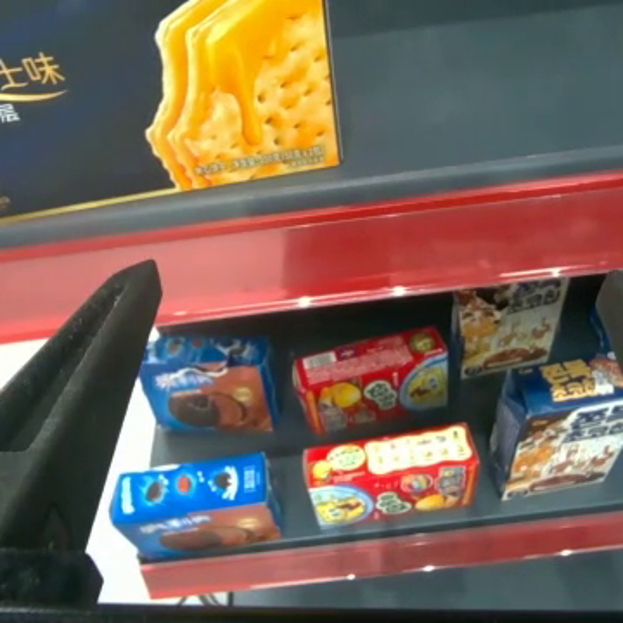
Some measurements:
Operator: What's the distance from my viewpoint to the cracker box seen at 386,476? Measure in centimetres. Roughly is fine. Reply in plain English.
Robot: The cracker box seen at 386,476 lies at roughly 46 centimetres from the camera.
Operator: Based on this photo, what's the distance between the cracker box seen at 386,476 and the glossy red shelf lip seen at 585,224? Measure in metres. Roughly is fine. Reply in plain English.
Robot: As the crow flies, the cracker box seen at 386,476 to the glossy red shelf lip seen at 585,224 is 0.29 metres.
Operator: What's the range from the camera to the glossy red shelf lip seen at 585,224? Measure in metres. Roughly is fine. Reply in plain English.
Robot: The depth of the glossy red shelf lip seen at 585,224 is 0.23 metres.
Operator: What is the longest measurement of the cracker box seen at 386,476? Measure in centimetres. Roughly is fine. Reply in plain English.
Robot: The real-world length of the cracker box seen at 386,476 comes to approximately 14 centimetres.
